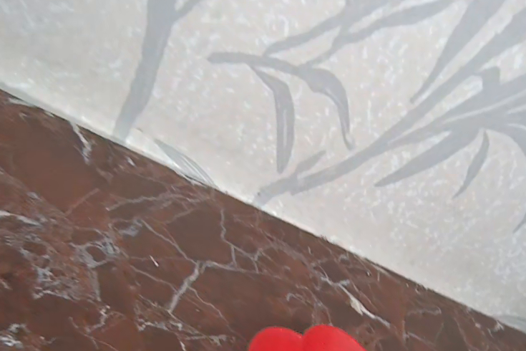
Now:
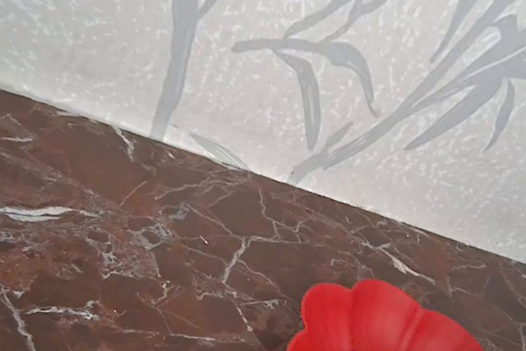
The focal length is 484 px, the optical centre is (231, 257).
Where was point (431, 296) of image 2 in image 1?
[384, 342]
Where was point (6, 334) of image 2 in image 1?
out of view
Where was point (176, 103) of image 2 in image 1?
[143, 106]
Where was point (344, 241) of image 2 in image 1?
[303, 274]
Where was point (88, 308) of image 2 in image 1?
[11, 332]
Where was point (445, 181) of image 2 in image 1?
[411, 222]
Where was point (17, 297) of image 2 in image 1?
out of view
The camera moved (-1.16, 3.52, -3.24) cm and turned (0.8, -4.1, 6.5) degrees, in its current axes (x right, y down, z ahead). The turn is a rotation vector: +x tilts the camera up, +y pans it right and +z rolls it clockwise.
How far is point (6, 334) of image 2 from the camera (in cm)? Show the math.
Match in image 1: out of view, so can't triangulate
Depth by eye ≈ 36.3 cm
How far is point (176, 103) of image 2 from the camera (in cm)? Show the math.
Match in image 1: (143, 106)
Lens distortion: small, but non-square pixels can throw off triangulation
Depth by eye ≈ 63.2 cm
